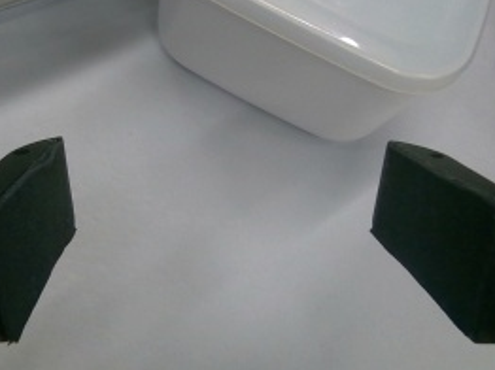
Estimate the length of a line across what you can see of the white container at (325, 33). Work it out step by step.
Actual size ≈ 12.3 cm
Opposite edges: (163, 44), (477, 44)
Size in the image = 477 - 163 = 314 px
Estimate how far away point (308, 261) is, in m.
0.17
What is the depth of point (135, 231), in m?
0.17
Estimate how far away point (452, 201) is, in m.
0.08
